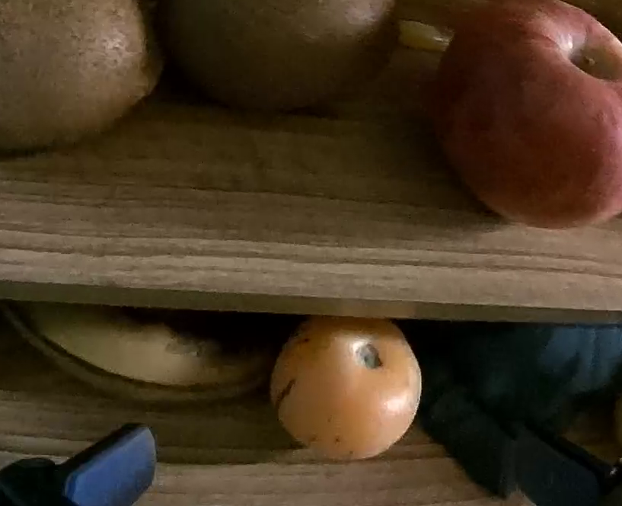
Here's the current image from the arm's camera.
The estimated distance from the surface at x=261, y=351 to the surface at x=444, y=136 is 8.6 cm.
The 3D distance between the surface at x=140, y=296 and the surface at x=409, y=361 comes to 8.4 cm.
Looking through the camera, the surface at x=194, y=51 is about 13.5 cm away.
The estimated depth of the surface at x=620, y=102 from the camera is 12.1 cm.
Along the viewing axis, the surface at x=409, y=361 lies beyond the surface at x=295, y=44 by 3.7 cm.
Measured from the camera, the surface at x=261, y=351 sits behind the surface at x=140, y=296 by 4.2 cm.
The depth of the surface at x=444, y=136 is 15.0 cm.
